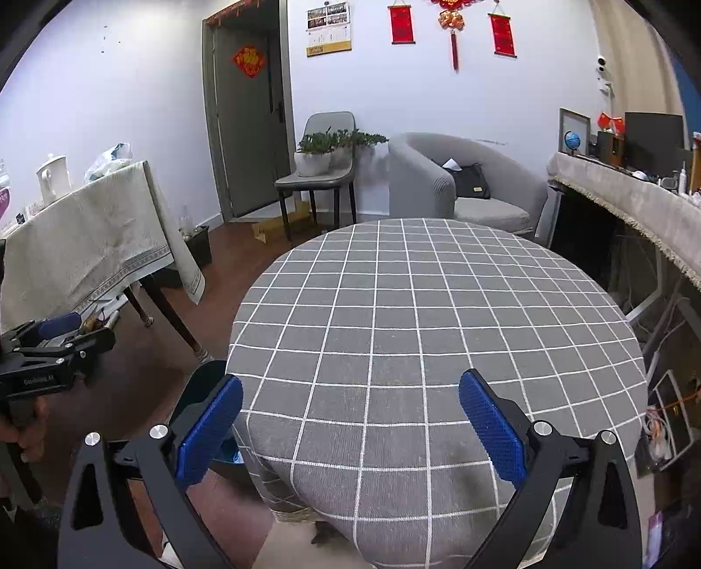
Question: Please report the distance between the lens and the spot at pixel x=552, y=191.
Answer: It's about 117.6 centimeters away.

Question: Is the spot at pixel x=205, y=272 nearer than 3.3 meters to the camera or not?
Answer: Yes

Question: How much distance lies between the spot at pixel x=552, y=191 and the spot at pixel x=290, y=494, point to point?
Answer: 173.3 centimeters

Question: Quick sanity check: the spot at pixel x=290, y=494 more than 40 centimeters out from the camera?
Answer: No

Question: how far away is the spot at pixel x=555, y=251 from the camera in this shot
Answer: Somewhere near 125.5 centimeters.

